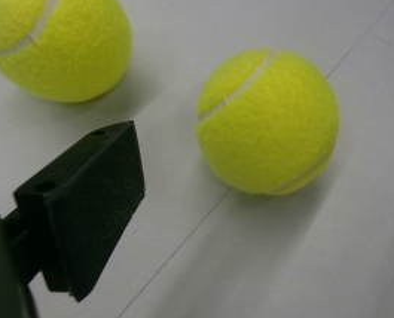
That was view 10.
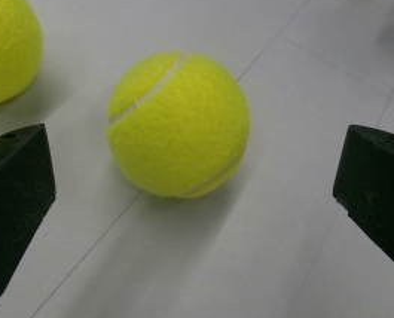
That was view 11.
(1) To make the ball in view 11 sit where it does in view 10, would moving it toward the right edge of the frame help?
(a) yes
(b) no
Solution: a
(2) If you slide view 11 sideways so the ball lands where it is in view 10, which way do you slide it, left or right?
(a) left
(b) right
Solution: b
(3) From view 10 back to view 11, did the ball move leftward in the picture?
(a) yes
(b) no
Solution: a
